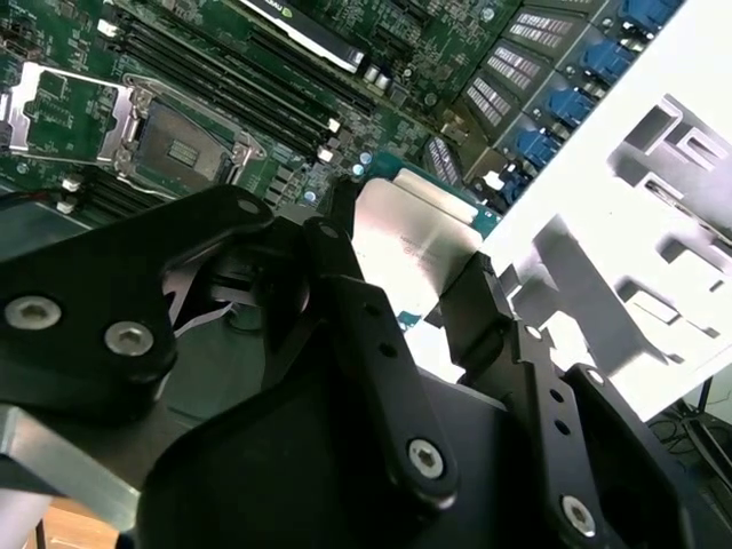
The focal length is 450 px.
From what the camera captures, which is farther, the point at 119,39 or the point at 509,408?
the point at 119,39

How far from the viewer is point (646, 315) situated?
39.2 centimetres

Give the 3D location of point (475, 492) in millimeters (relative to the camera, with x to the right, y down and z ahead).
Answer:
(17, 34, 70)

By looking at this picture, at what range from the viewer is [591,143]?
0.524 ft

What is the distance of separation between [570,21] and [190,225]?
18.6 centimetres

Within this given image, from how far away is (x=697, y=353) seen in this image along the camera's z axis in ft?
1.43

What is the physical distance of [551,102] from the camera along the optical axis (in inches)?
7.26

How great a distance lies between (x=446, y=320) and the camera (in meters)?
0.15

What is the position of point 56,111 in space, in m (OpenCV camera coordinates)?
(-0.209, -0.109, 0.303)

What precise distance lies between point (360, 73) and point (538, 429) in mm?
196

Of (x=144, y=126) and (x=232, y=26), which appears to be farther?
(x=144, y=126)

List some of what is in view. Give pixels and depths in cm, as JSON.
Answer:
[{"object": "cpu", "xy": [412, 236], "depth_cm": 14.4}]

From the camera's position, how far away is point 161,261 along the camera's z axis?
0.08 meters

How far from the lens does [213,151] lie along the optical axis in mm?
313

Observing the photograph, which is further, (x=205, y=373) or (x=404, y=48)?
(x=205, y=373)

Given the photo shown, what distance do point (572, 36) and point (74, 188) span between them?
0.32 meters

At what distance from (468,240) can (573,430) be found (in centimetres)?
7.3

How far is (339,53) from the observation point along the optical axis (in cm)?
21.8
